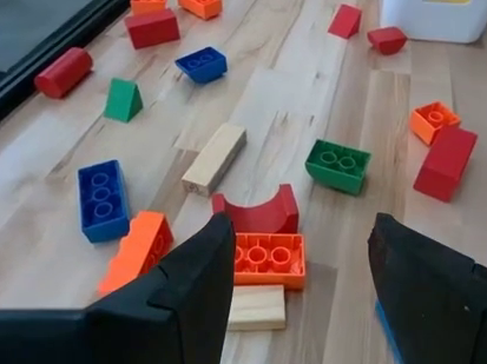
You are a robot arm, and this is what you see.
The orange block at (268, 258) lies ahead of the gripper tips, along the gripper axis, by 0.130 m.
